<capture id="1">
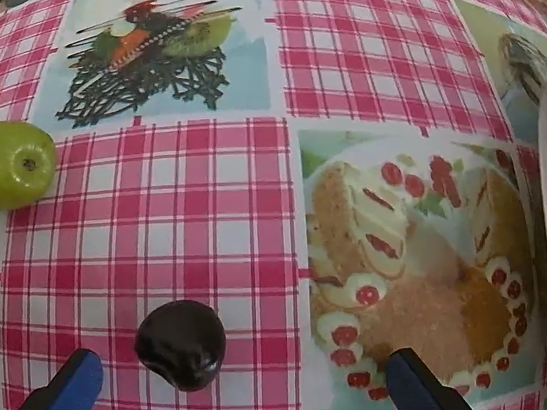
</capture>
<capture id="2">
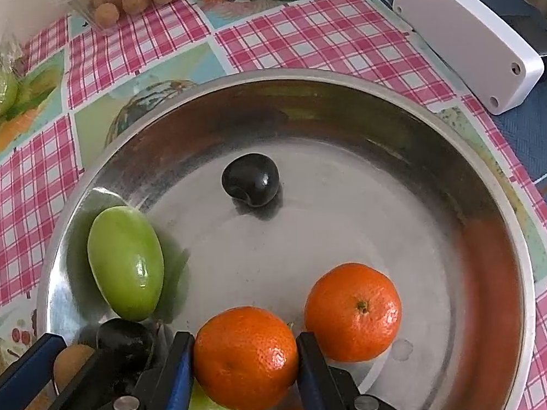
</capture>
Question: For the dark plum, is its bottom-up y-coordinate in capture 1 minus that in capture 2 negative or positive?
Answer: Negative

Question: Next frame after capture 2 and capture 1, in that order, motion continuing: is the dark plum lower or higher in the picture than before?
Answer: Lower

